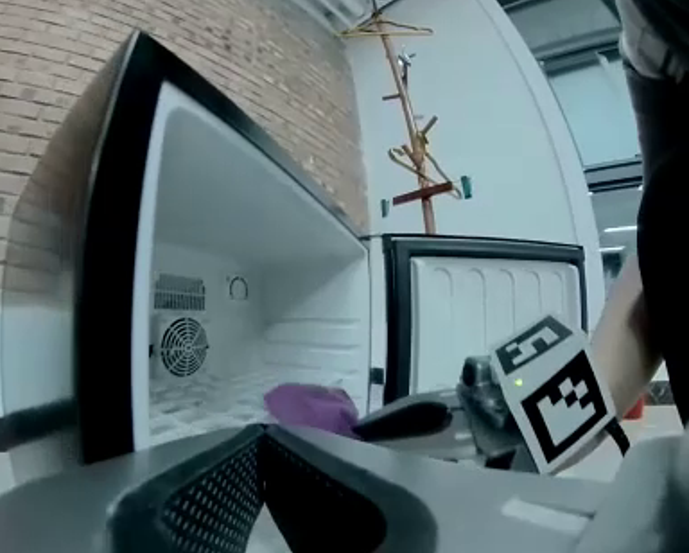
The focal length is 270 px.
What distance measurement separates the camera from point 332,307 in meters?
0.442

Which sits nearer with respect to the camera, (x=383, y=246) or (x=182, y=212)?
(x=182, y=212)

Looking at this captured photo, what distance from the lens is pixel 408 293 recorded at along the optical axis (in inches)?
16.30

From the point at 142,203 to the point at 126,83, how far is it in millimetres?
54

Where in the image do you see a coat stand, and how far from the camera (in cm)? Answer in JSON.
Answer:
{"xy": [417, 148], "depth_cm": 83.6}

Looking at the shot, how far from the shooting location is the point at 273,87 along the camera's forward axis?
1.137 m

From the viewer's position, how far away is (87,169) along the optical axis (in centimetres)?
6.7

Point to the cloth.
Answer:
[316,406]

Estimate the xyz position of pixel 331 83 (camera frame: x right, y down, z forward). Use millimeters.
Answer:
(-23, -1237, 1581)

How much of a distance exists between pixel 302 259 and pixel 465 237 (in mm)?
267

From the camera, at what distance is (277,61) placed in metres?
1.186

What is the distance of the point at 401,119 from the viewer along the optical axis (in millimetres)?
1648

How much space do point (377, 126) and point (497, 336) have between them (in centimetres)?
168.1

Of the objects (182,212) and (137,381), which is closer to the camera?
(137,381)

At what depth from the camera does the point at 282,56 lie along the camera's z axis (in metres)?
1.229

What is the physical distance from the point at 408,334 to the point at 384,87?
75.67 inches

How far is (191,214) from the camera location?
0.758 feet

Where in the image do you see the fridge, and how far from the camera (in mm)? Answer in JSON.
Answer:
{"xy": [230, 309], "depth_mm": 414}

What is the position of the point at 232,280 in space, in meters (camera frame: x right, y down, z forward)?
(-0.185, 0.006, 0.425)
